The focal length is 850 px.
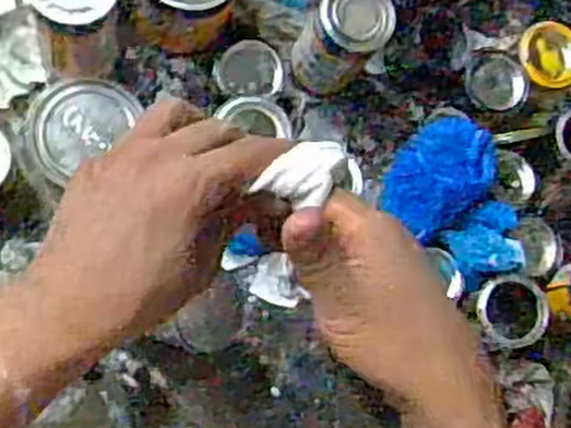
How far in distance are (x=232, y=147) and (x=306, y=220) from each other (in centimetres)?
8.0

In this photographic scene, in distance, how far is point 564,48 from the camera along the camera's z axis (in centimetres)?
93.1

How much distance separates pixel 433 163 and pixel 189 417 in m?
0.349

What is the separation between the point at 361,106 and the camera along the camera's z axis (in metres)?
0.916

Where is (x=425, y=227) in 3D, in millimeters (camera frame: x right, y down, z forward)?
(138, 14, 842)

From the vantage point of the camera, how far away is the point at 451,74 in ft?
2.959

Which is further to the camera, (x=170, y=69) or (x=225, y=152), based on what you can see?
(x=170, y=69)

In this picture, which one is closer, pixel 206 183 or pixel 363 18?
pixel 206 183

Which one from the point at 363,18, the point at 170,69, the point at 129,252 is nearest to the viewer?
the point at 129,252

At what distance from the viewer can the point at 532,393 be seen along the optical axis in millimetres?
877

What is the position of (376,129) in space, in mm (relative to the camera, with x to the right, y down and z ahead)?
(97, -90, 914)

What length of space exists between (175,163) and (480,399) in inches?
7.42

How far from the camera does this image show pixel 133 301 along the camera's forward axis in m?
0.421

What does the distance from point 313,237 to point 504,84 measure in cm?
59.4

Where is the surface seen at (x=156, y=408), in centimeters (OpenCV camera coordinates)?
(-12.7, 19.3, 84.1)

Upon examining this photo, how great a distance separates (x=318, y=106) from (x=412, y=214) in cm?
15.8

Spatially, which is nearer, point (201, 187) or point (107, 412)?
point (201, 187)

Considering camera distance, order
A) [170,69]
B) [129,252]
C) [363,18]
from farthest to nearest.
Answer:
[170,69], [363,18], [129,252]

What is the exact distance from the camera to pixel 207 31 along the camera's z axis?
36.08 inches

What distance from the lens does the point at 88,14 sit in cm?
71.9

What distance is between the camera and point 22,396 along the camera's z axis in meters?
0.384

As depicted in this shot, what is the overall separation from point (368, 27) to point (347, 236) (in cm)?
42.4

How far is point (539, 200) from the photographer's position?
0.898m
